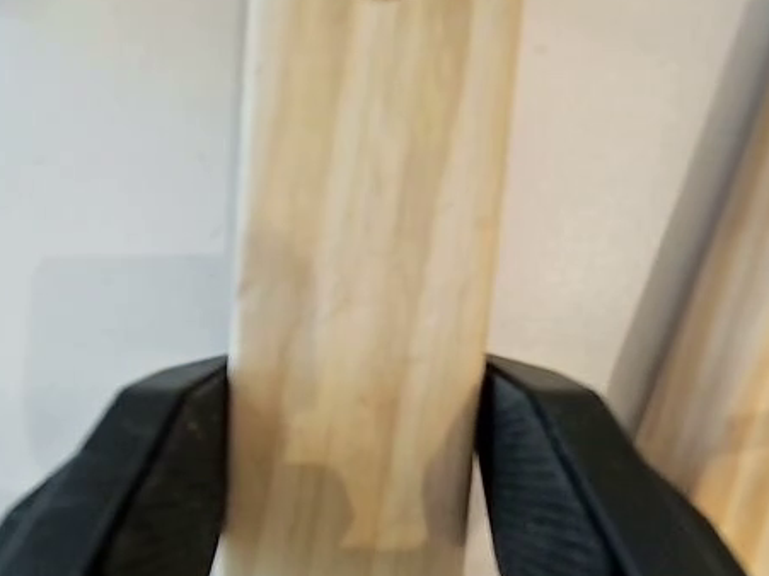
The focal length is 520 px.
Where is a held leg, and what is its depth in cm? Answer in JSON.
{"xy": [374, 261], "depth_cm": 8.0}
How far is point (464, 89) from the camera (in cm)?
7.7
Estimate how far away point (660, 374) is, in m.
0.10
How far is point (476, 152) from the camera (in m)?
0.08
